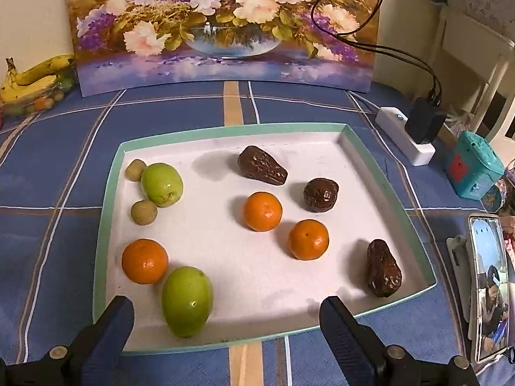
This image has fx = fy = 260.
[request] Any idea how wide the green fruit near column 187, row 290 is? I need it in meters. Answer in JSON.
[reply] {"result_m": 0.036}
[request] Estimate the wrinkled dark date near column 257, row 166's real width, not how big it looks in the image. I need it in meters. Answer in JSON.
[reply] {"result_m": 0.029}
[request] Compute the depth of the wrinkled dark date near column 257, row 166 in camera coordinates. I need it in meters. Answer in JSON.
[reply] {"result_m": 0.252}
